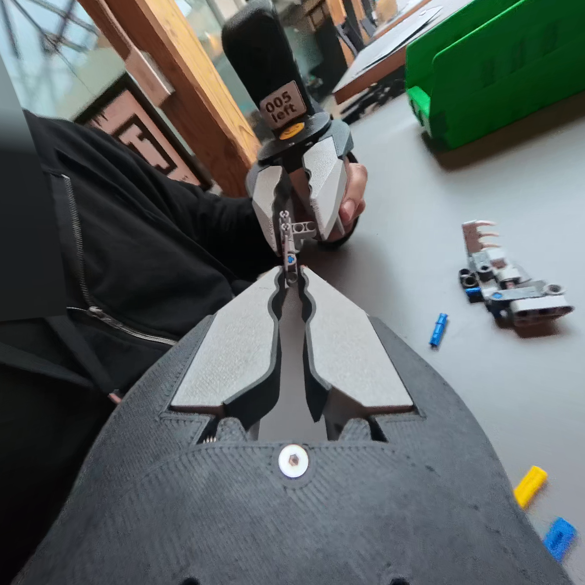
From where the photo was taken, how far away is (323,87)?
4.954m

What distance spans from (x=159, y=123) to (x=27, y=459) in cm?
74.7

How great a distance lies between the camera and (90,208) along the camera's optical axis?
0.286 meters

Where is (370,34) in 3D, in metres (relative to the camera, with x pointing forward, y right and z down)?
(3.741, 1.186, -3.926)

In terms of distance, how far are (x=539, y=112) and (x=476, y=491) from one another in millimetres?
395

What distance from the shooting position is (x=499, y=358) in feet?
0.444

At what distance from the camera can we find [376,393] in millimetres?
67

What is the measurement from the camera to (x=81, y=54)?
9.006ft

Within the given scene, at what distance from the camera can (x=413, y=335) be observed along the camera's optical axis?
17.1 cm

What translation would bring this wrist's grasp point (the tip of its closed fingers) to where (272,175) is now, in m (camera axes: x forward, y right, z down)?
(0.052, -0.016, -0.084)

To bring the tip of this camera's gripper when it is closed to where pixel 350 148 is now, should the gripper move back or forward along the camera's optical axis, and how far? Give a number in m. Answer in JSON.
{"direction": "forward", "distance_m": 0.030}

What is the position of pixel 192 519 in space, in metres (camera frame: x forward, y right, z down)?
(0.042, -0.017, 0.039)

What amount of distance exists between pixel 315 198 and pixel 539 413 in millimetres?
156

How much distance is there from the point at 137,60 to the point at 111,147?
621 millimetres

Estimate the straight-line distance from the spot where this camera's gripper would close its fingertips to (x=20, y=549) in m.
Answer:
0.276

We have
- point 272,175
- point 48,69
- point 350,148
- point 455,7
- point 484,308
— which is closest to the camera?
point 484,308

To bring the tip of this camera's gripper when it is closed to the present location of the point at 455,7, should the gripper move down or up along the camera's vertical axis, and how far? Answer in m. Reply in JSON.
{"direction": "up", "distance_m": 0.624}

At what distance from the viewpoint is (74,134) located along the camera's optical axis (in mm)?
309

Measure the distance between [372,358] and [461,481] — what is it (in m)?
0.034

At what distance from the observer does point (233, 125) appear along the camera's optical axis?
2.829 feet

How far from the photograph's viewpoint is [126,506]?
43mm

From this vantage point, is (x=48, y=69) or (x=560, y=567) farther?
(x=48, y=69)

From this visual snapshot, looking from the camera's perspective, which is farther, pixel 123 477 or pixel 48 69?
pixel 48 69

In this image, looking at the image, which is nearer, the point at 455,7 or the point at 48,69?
the point at 455,7

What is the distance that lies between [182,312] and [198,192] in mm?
242

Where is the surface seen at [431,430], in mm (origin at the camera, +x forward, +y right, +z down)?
(59, 34, 33)

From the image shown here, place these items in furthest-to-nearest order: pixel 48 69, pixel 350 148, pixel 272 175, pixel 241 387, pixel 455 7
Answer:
1. pixel 48 69
2. pixel 455 7
3. pixel 272 175
4. pixel 350 148
5. pixel 241 387
